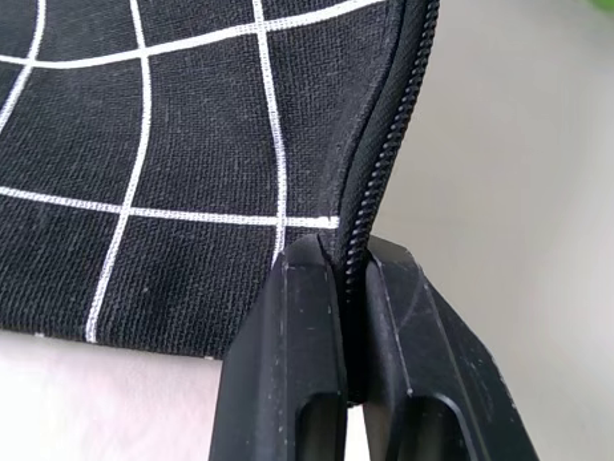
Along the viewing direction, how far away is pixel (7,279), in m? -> I'd estimate 0.121 m.
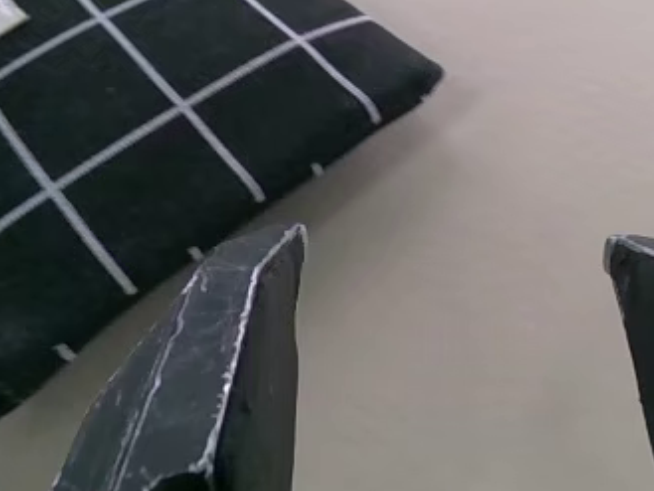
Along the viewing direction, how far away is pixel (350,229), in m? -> I'd estimate 0.160 m.
